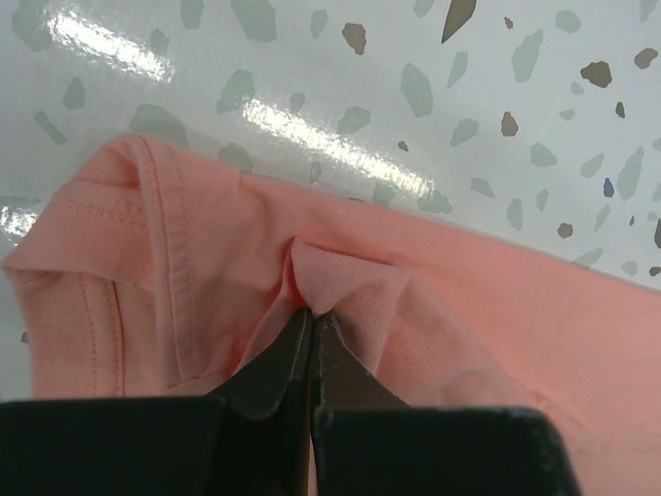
Less than 0.09 meters from the camera: is that where the spot at 416,312 is? Return a boolean.
Answer:
False
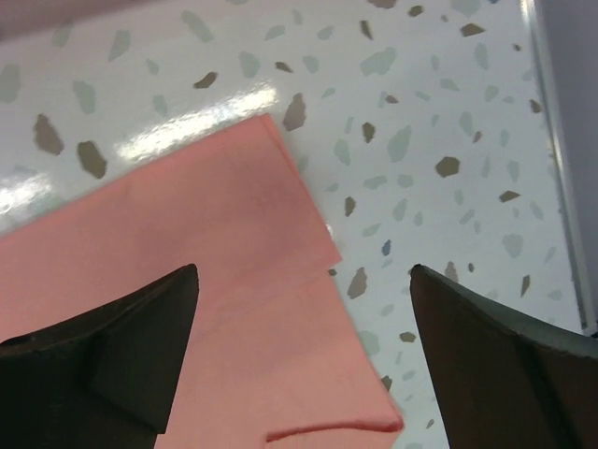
Less than 0.4 meters from the camera: is that where the spot at 503,136 is? Return a boolean.
Answer:
True
